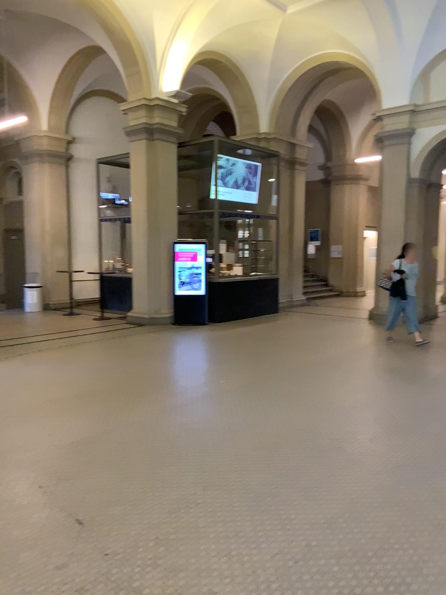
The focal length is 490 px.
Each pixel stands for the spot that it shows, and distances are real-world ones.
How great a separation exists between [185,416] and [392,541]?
2354mm

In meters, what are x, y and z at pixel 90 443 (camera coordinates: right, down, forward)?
(-1.07, 1.25, 4.03)

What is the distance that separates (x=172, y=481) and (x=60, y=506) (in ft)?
2.45

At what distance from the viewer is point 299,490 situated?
3.30m

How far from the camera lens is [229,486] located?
3.36m

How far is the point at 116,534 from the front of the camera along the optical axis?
2.79 metres

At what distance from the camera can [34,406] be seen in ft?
16.0

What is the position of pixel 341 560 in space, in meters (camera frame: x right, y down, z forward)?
(0.62, 1.40, 2.57)

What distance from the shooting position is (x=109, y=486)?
132 inches

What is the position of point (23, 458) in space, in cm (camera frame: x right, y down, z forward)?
(-151, 127, 376)

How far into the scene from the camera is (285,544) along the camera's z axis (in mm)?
2715

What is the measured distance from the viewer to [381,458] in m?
3.80

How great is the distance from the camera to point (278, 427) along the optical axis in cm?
443

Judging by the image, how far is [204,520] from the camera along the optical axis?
9.63ft
